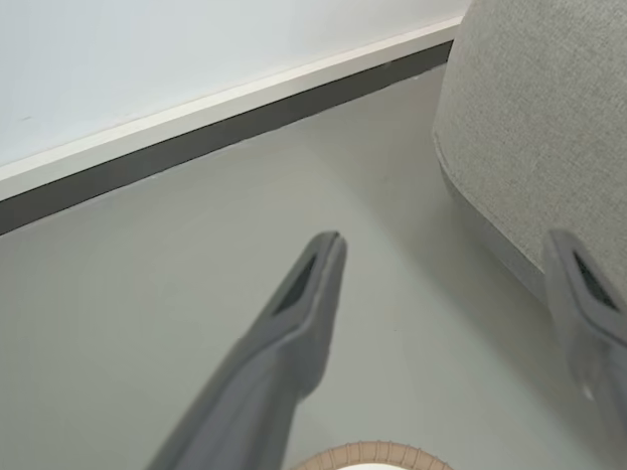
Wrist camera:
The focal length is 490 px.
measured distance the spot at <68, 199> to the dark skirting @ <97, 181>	0.03 m.
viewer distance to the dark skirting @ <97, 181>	0.54 m.
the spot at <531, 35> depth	0.29 m.
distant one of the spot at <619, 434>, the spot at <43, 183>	The spot at <43, 183>.
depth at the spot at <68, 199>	0.54 m.
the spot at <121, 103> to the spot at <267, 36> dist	0.15 m.
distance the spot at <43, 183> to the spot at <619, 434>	0.52 m.
